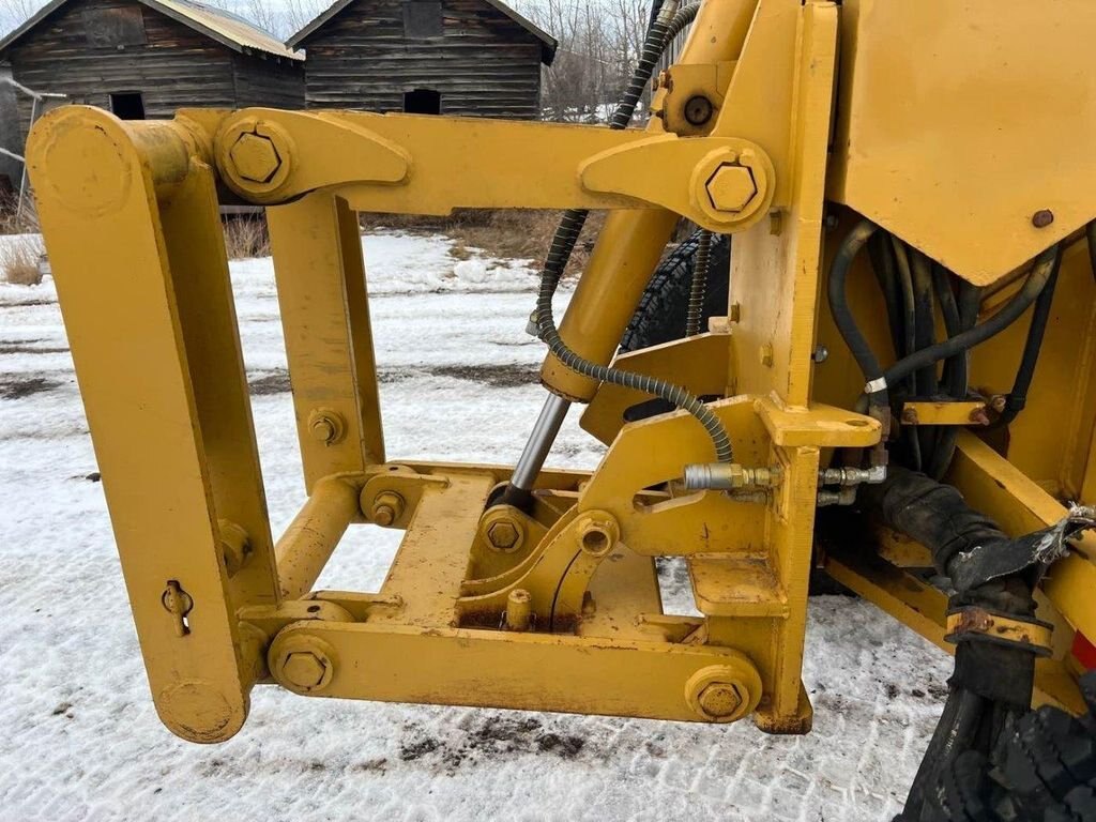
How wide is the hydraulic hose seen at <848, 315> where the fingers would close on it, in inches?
~1.1 in.
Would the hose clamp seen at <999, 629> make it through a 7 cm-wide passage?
Yes.
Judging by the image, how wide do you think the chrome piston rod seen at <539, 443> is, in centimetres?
~4.7 cm.
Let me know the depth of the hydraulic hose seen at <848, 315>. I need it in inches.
~66.1 in.
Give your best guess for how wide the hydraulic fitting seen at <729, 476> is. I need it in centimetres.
~4.3 cm.
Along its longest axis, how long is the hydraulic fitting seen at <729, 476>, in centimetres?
~14.8 cm.
